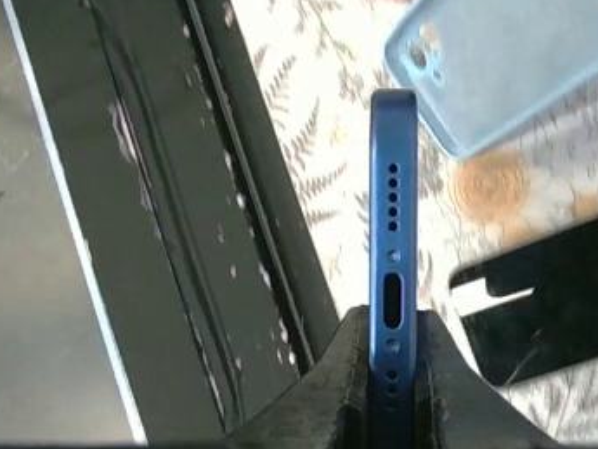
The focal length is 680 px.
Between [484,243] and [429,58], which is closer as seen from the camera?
[429,58]

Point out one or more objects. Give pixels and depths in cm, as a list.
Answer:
- phone (392,224): 10.6 cm

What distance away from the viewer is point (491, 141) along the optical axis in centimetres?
31.6

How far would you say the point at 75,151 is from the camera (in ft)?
1.56

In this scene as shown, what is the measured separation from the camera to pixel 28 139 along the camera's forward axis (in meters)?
0.49

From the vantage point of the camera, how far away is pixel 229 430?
0.42m

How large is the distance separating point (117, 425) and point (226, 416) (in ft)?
0.27

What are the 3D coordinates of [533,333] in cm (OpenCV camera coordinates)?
(12.0, 5.6, 33.5)

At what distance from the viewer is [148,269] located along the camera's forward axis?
0.45 metres

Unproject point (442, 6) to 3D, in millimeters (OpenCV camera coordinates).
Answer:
(65, -99, 302)

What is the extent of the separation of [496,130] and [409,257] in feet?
0.74

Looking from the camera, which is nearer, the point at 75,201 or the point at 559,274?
the point at 559,274

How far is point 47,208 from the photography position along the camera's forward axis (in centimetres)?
48.6

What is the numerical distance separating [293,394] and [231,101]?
35.0 centimetres

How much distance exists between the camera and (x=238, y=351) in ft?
1.39

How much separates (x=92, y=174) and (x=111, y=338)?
108 mm

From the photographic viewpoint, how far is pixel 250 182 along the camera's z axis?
0.42 meters

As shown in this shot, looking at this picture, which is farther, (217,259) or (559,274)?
(217,259)
